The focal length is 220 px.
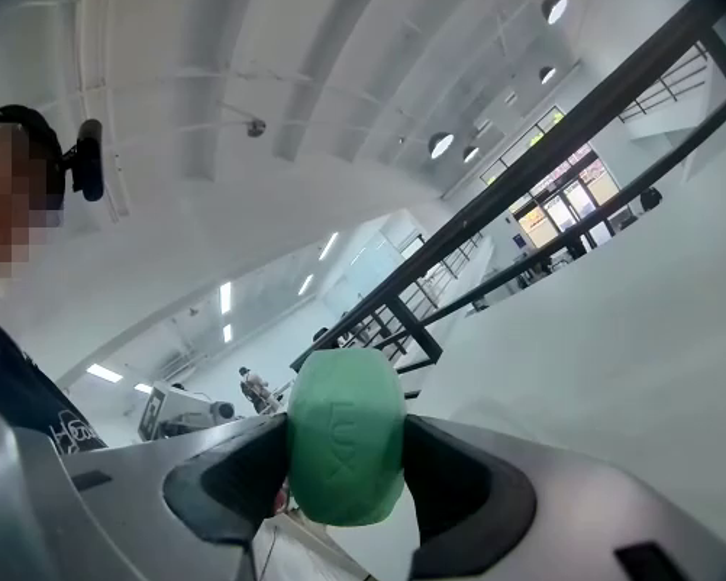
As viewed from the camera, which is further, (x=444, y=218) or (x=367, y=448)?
(x=444, y=218)

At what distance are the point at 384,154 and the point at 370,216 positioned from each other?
1.973 m

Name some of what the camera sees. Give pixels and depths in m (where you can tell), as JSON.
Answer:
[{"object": "rounded green soap", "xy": [344, 436], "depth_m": 0.077}, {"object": "white table", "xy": [694, 338]}]

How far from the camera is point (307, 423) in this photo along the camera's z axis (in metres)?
0.079

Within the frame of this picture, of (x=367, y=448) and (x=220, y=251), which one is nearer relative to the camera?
(x=367, y=448)

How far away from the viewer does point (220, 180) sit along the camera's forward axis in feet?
8.505

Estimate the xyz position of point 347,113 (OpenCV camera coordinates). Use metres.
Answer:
(-0.226, -3.071, 3.316)

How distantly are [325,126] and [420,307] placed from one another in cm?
372.4

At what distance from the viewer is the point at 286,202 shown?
3.180 metres

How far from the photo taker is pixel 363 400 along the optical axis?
3.30 inches

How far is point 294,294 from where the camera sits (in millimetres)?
6444

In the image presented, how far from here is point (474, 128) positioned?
16.060ft

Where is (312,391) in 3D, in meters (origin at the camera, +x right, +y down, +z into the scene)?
(-0.021, 0.043, 0.086)

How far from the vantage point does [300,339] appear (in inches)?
242.79

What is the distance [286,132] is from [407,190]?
12.121ft

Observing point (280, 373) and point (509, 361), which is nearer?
point (509, 361)

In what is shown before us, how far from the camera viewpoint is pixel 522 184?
490 mm

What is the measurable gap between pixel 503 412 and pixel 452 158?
23.960ft
